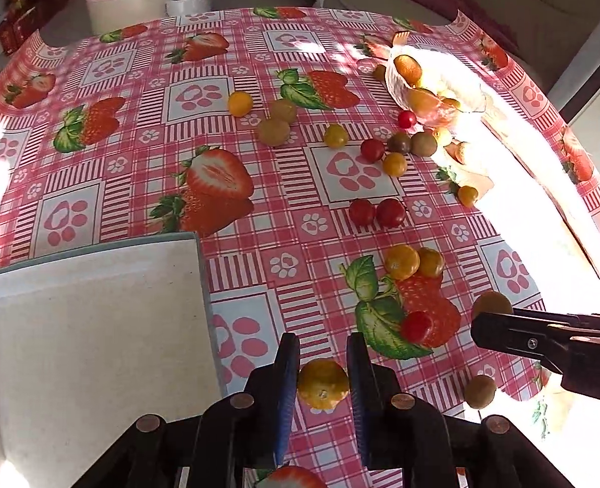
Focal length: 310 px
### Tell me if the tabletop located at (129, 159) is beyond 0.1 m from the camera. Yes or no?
yes

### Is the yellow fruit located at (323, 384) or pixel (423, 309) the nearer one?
The yellow fruit located at (323, 384) sits closer.

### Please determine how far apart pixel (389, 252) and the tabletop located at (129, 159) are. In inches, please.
Just about 9.1 in.

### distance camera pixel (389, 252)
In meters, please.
It's roughly 0.211 m from the lens.

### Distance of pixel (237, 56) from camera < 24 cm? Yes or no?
no

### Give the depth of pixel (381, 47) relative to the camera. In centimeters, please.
It's about 38.7 cm away.

